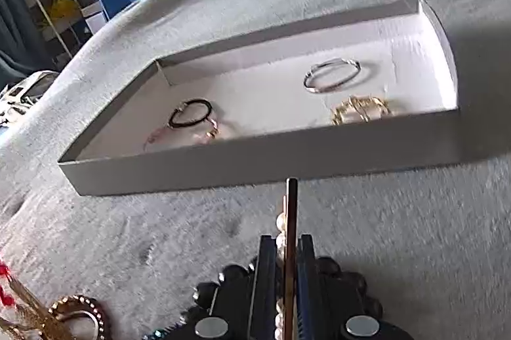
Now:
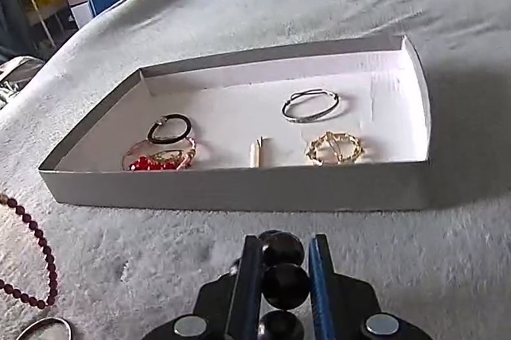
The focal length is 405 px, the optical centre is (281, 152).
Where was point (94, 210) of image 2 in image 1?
[117, 199]
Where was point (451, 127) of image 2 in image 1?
[478, 83]
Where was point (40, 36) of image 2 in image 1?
[57, 50]
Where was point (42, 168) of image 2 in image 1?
[62, 161]
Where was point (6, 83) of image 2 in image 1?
[27, 98]
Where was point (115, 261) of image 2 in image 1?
[139, 246]
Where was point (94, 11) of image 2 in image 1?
[108, 18]
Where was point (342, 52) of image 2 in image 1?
[359, 22]
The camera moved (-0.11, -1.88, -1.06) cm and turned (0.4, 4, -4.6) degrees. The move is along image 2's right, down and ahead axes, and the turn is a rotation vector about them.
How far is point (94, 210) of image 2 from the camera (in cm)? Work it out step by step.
In image 1: (117, 199)
Lens distortion: too large to triangulate
Depth by eye ≈ 29.2 cm
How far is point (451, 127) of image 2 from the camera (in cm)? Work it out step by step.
In image 1: (478, 83)
Lens distortion: too large to triangulate
Depth by eye ≈ 29.2 cm
